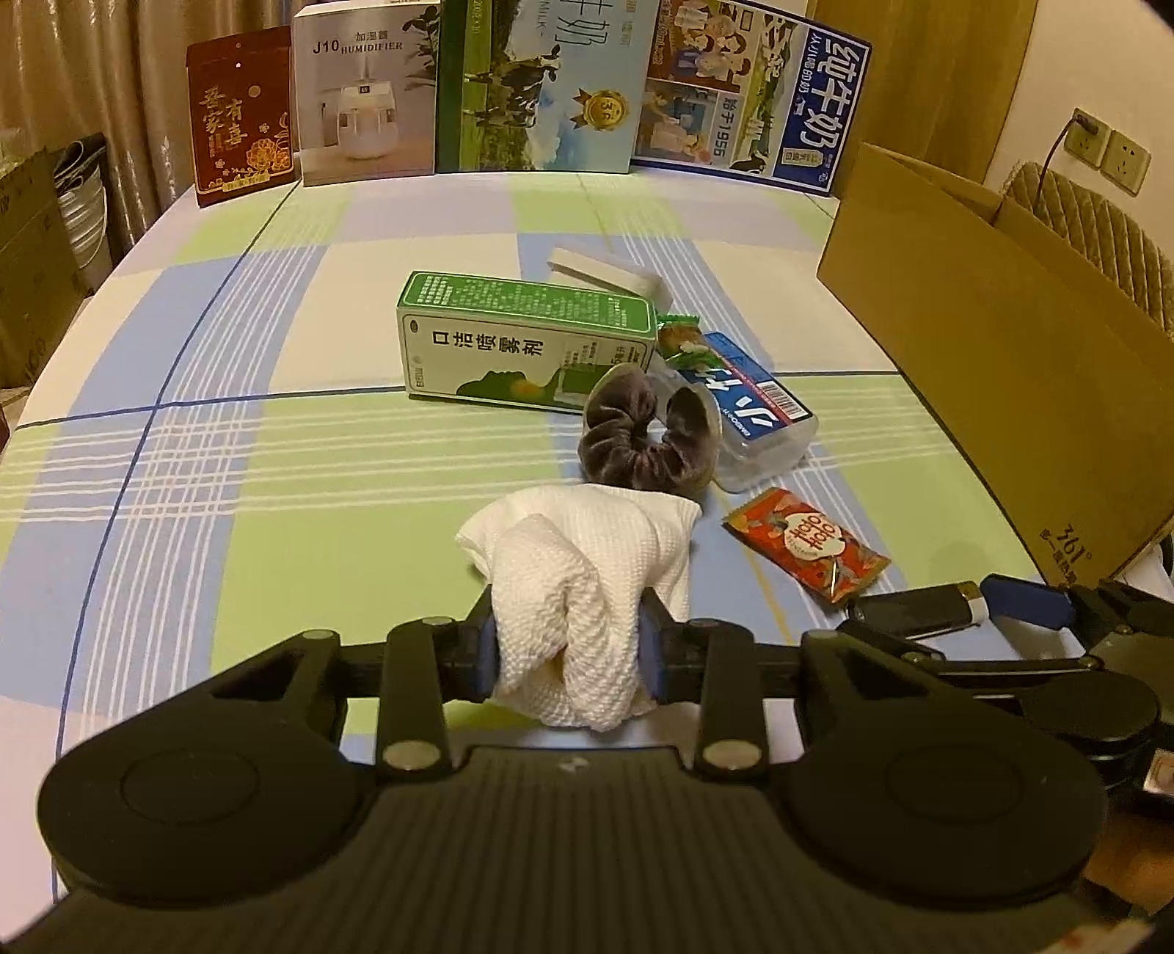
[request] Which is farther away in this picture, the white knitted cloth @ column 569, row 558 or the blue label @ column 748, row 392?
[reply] The blue label.
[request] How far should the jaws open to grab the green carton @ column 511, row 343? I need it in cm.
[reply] 6.0 cm.
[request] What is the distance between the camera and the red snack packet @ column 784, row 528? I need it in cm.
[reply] 21.8 cm.
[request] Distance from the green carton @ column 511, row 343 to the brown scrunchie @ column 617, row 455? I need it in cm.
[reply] 6.9 cm.
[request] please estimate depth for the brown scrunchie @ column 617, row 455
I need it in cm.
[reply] 21.9 cm.
